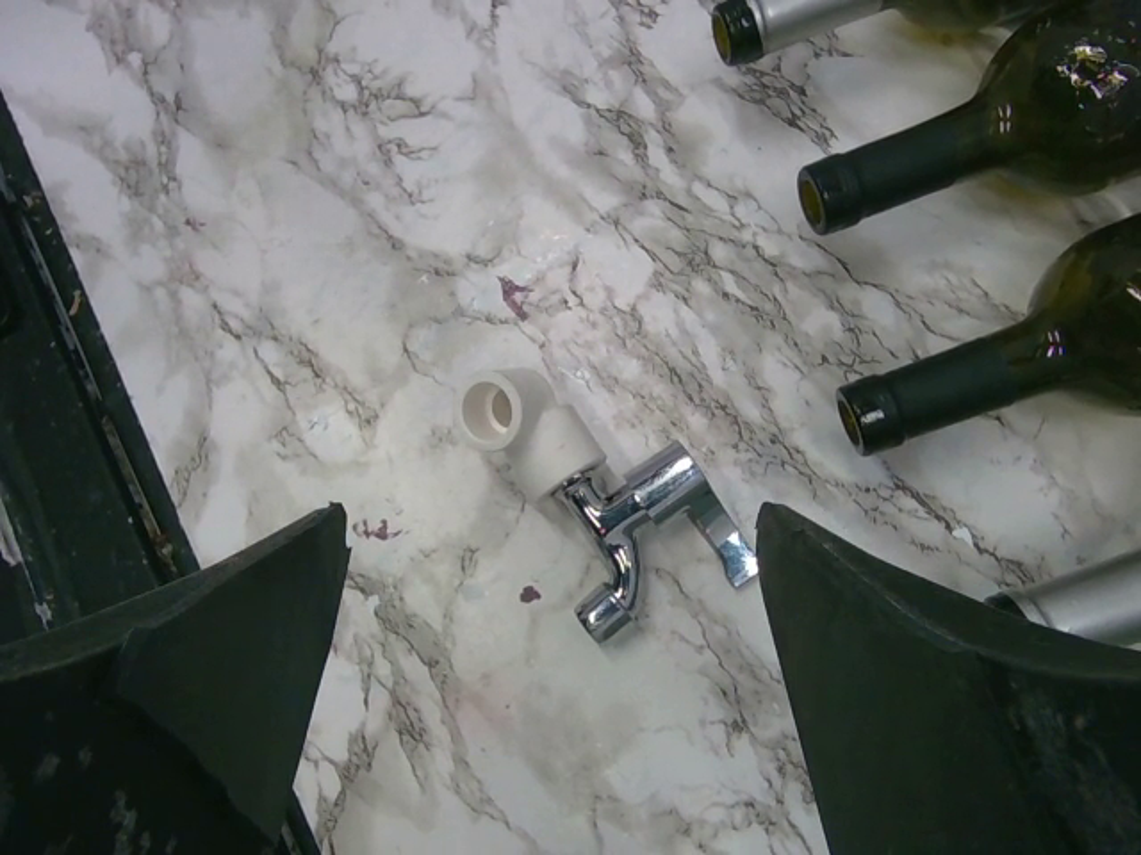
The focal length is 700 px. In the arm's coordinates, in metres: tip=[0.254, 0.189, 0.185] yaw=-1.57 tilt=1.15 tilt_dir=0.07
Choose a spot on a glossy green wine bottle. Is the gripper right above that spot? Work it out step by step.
Glossy green wine bottle: at (1075, 342)
Going straight down, the gripper lands at: (623, 574)
Error right in the picture ≈ 0.169 m
Error up in the picture ≈ 0.074 m
Picture right, in the arm's axes = (cos(yaw), sin(yaw)) = (cos(-1.57), sin(-1.57)) = (0.001, -1.000)
Picture up, in the arm's axes = (-sin(yaw), cos(yaw)) = (1.000, 0.001)
Move = error right × picture right + error up × picture up = 0.169 × (0.001, -1.000) + 0.074 × (1.000, 0.001) = (0.074, -0.169) m
Target = tip + move = (0.254, 0.189) + (0.074, -0.169) = (0.328, 0.020) m
Distance to move = √(0.074² + (-0.169)²) = 0.184 m
Lined up (within 0.02 m)? 0.184 ≥ 0.02, so no
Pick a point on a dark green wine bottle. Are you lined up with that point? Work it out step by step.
Dark green wine bottle: at (751, 27)
Going straight down, the gripper lands at: (623, 574)
Error right in the picture ≈ 0.068 m
Error up in the picture ≈ 0.228 m
Picture right, in the arm's axes = (cos(yaw), sin(yaw)) = (cos(-1.57), sin(-1.57)) = (0.001, -1.000)
Picture up, in the arm's axes = (-sin(yaw), cos(yaw)) = (1.000, 0.001)
Move = error right × picture right + error up × picture up = 0.068 × (0.001, -1.000) + 0.228 × (1.000, 0.001) = (0.228, -0.068) m
Target = tip + move = (0.254, 0.189) + (0.228, -0.068) = (0.482, 0.121) m
Distance to move = √(0.228² + (-0.068)²) = 0.238 m
Lined up (within 0.02 m)? 0.238 ≥ 0.02, so no
